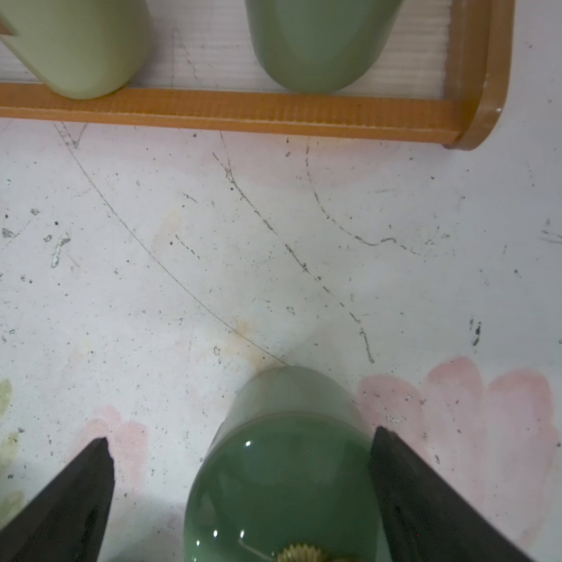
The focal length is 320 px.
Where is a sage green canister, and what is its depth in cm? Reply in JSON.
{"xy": [320, 41], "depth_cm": 13.5}
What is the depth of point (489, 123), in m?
0.15
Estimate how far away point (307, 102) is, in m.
0.17
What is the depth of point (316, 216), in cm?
19.1
